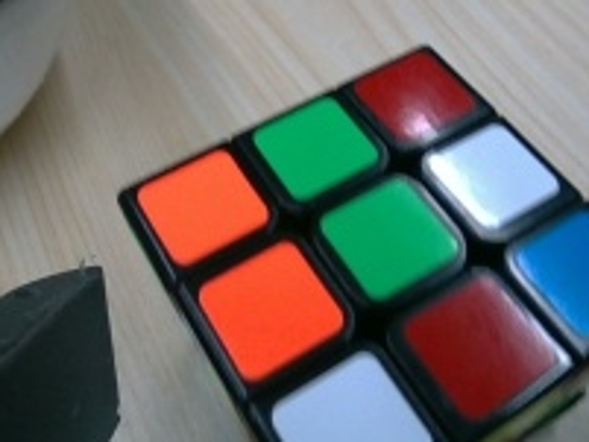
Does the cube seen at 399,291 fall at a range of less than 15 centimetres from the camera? Yes
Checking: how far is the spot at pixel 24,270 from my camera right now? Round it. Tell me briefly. Depth: 15 centimetres.
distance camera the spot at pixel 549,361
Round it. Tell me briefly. Looks like 8 centimetres.
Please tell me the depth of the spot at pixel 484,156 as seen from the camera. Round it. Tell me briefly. Roughly 10 centimetres.
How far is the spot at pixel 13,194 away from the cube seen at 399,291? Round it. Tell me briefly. 11 centimetres
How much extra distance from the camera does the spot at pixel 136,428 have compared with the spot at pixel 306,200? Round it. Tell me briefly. It's 3 centimetres farther away.
